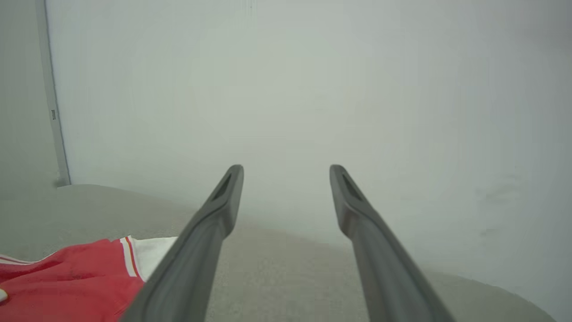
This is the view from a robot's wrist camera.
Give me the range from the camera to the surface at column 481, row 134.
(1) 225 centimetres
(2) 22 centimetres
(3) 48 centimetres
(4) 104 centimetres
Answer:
3
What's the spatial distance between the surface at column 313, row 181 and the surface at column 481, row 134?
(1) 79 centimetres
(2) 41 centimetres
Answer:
2
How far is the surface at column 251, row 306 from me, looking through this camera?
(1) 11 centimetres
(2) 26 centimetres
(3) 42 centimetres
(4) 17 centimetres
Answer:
2
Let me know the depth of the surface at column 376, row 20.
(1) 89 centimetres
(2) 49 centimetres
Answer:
2
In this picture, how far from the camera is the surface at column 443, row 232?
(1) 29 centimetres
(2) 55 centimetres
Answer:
2
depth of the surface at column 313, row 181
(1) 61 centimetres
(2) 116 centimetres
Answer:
1
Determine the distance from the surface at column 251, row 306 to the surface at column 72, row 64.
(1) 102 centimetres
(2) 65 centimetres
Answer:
1
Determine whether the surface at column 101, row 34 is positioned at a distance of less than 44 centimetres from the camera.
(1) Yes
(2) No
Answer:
2
